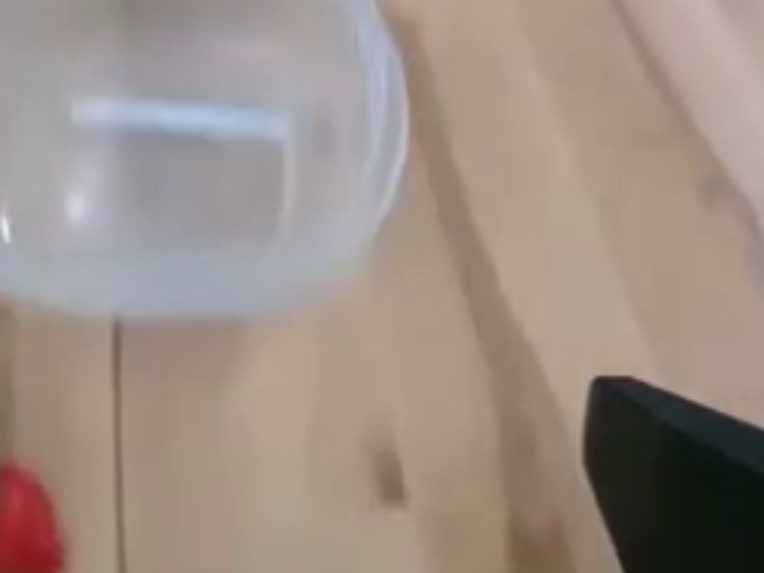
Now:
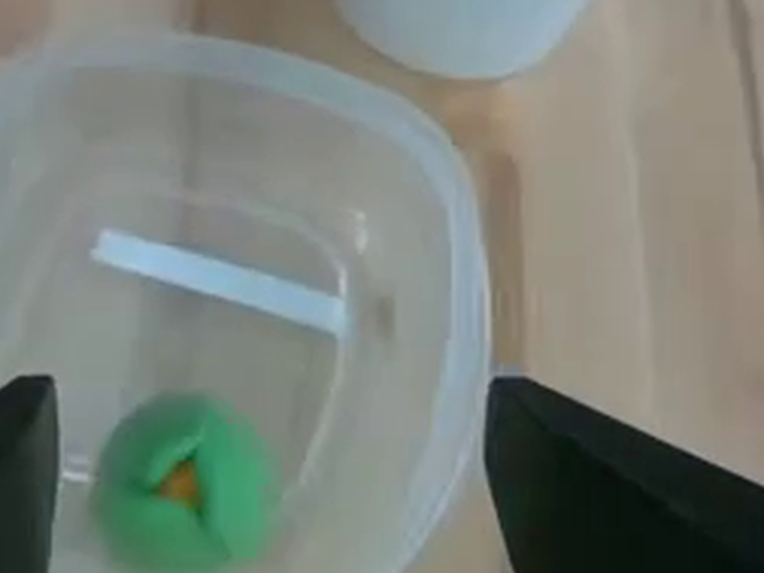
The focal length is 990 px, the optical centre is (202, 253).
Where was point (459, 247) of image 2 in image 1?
[365, 31]
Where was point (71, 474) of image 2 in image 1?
[73, 274]
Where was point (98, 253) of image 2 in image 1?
[74, 116]
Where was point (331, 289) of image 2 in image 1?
[272, 111]
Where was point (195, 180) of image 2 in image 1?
[145, 61]
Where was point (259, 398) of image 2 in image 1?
[227, 198]
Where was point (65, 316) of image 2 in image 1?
[51, 166]
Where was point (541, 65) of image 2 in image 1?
out of view
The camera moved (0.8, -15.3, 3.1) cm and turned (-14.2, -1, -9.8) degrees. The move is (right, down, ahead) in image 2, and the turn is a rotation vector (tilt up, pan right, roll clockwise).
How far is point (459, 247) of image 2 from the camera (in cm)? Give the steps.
Match in image 1: (365, 31)
Lens distortion: small
With the camera's turn undone = (365, 31) rotated by (14.2, 1, 9.8) degrees = (459, -211)
Disparity in y = -211 - 247 = -458 px
Pixels from centre = -211 - 253 = -464 px
Depth = (focal length * move down - pixels from centre * move ahead) / disparity = (990 * (-15.3) - (-464) * 3.1) / (-458) = (-15147 - (-1438.4)) / (-458) = -13708.6 / (-458) = 29.9 cm
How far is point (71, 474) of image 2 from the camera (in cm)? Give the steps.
Match in image 1: (73, 274)
Lens distortion: small
With the camera's turn undone = (73, 274) rotated by (14.2, 1, 9.8) degrees = (107, 4)
Disparity in y = 4 - 474 = -470 px
Pixels from centre = 4 - 253 = -249 px
Depth = (focal length * move down - pixels from centre * move ahead) / disparity = (990 * (-15.3) - (-249) * 3.1) / (-470) = (-15147 - (-771.9)) / (-470) = -14375.1 / (-470) = 30.6 cm
